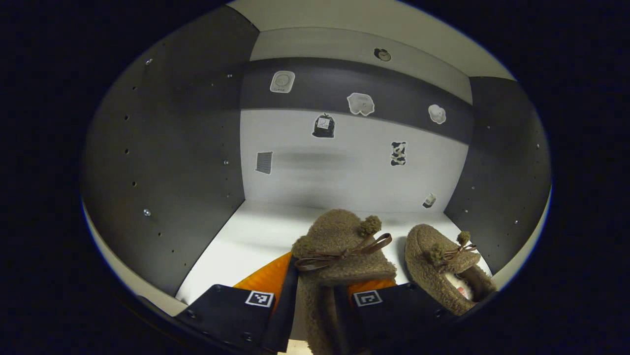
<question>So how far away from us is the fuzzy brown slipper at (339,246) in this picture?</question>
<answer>The camera is 125 millimeters from the fuzzy brown slipper at (339,246).</answer>
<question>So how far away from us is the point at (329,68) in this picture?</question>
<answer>The camera is 182 millimeters from the point at (329,68).</answer>
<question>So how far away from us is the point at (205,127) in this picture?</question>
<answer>The camera is 155 millimeters from the point at (205,127).</answer>
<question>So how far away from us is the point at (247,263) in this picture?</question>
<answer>The camera is 166 millimeters from the point at (247,263).</answer>
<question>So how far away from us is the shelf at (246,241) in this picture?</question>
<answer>The camera is 204 millimeters from the shelf at (246,241).</answer>
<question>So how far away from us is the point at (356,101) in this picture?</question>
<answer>The camera is 210 millimeters from the point at (356,101).</answer>
